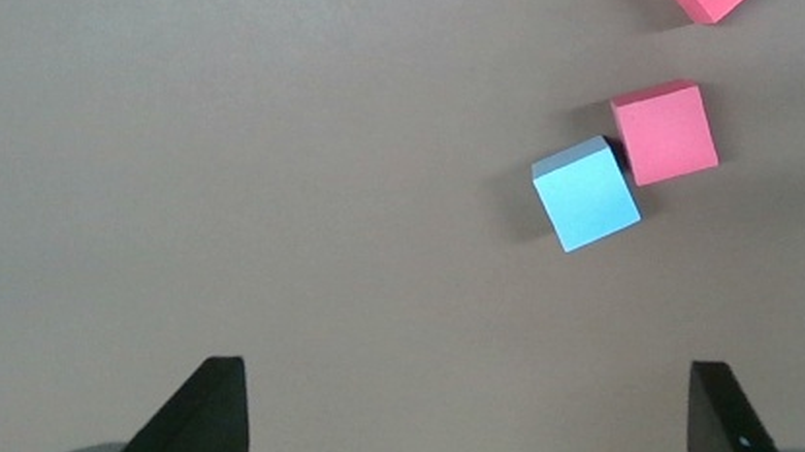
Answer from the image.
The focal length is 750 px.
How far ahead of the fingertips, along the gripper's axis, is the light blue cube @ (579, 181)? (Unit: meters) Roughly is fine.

about 0.37 m

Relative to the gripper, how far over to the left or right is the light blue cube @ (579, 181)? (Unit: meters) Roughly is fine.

right by 0.06 m

